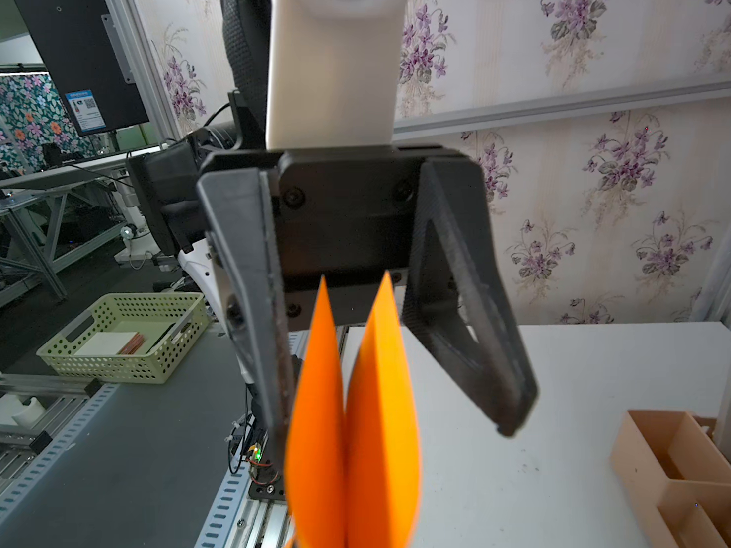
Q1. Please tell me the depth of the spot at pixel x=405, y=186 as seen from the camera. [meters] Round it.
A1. About 0.12 m

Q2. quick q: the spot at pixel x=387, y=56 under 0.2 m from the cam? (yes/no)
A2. Yes

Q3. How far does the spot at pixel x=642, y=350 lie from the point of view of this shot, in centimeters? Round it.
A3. About 64 cm

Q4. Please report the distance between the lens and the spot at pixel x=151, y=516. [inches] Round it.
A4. About 18 in

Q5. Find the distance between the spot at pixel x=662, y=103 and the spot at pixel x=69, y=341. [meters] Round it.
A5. About 1.21 m

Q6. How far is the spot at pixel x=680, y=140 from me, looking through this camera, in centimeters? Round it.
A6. About 60 cm

